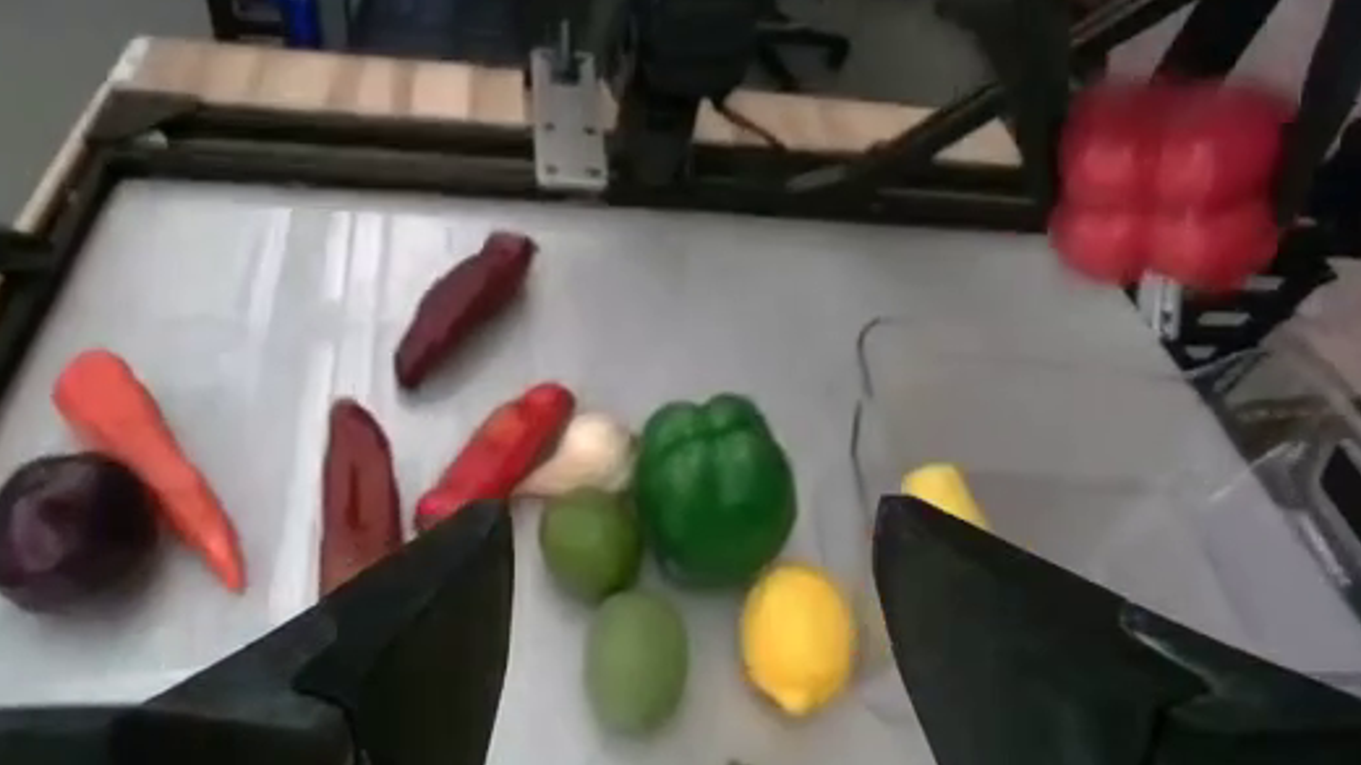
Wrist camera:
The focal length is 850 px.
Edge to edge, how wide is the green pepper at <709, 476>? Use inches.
Looks like 2.8 in.
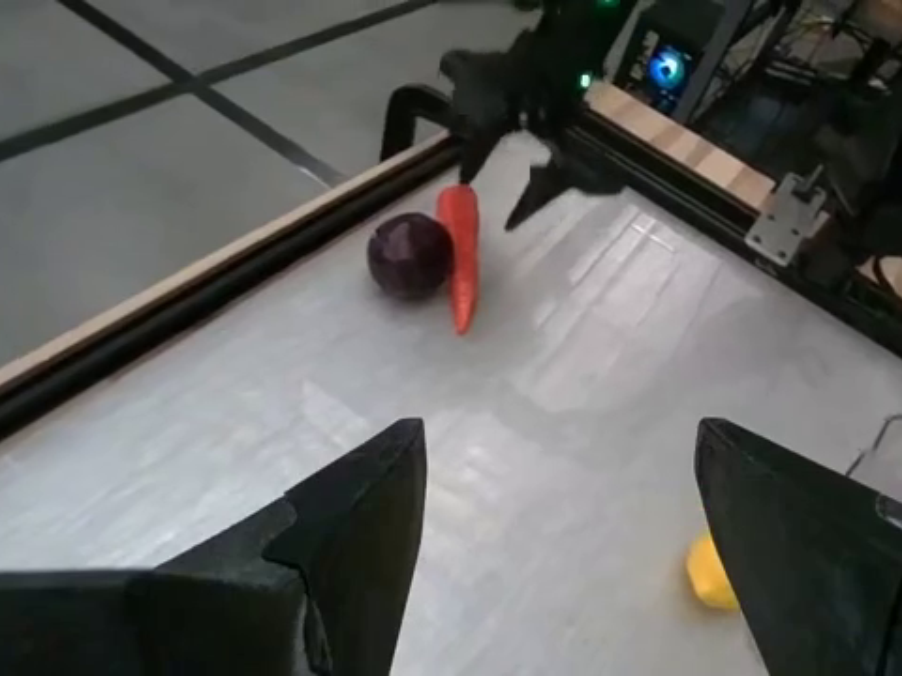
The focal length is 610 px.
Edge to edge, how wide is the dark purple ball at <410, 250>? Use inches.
Looks like 2.5 in.
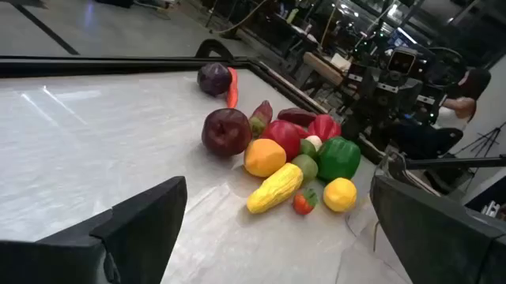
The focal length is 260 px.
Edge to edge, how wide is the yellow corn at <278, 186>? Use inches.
Looks like 1.3 in.
